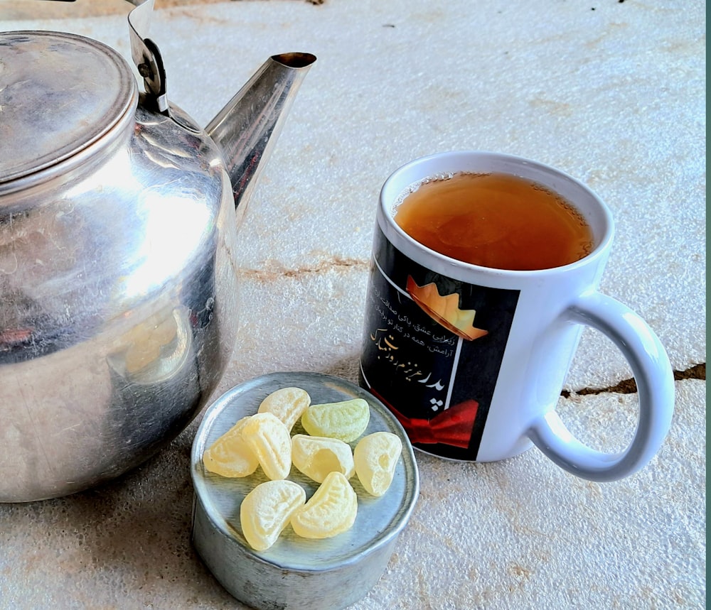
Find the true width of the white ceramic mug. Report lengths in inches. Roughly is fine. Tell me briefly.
5 inches, roughly.

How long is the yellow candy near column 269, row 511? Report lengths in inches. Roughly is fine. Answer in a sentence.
I'd put the yellow candy near column 269, row 511 at 1 inch.

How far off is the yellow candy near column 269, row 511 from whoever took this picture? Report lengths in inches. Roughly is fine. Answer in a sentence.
Its depth is about 14 inches.

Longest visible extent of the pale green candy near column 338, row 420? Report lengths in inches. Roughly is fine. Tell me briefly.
About 1 inch.

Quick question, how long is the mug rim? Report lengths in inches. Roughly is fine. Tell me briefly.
3 inches or so.

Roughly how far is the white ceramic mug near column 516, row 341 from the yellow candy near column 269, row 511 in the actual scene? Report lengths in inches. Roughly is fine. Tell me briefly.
Roughly 4 inches.

